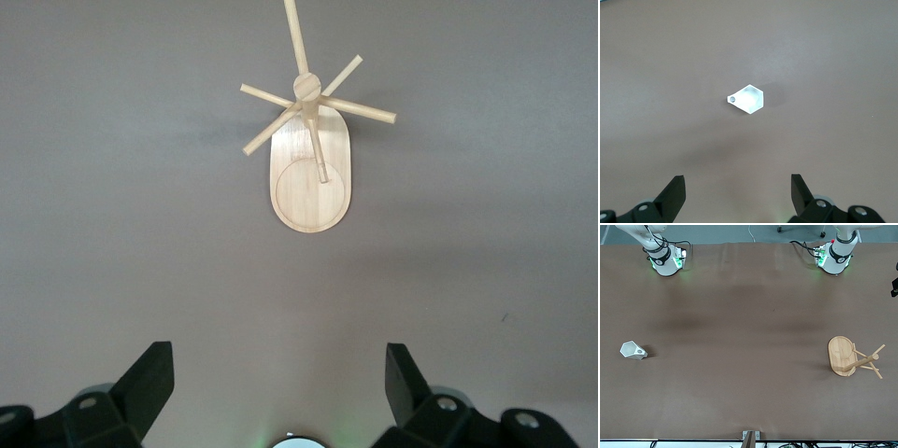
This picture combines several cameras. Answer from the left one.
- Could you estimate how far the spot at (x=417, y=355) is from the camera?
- From the viewpoint of this photo, the spot at (x=417, y=355) is 68.1 centimetres away.
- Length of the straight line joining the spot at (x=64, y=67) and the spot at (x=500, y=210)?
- distance from the spot at (x=64, y=67) to the spot at (x=500, y=210) is roughly 78.5 centimetres
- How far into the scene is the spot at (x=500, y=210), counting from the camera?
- Judging by eye, the spot at (x=500, y=210) is 62.7 centimetres from the camera.
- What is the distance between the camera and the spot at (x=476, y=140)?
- Measured from the camera, the spot at (x=476, y=140) is 60.7 centimetres away.
